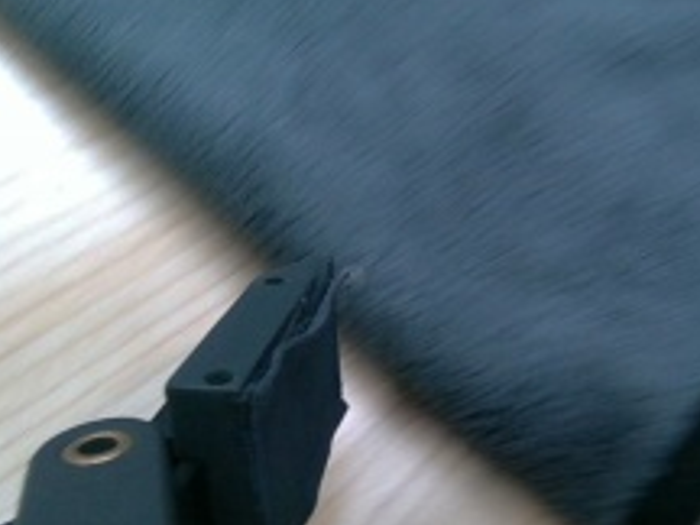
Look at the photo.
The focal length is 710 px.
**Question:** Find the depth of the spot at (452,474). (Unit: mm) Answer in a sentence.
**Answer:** I'd say 118 millimetres.

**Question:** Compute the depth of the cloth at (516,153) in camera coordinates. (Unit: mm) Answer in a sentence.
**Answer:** That's 157 millimetres.

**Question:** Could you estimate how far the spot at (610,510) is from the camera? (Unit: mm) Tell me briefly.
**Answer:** Around 112 millimetres.

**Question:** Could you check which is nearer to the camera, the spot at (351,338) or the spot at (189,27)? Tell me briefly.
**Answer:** the spot at (351,338)

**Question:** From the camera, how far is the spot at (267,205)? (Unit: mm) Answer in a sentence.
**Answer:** That's 147 millimetres.

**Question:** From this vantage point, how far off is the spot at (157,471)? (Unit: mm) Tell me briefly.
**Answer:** Close to 66 millimetres.

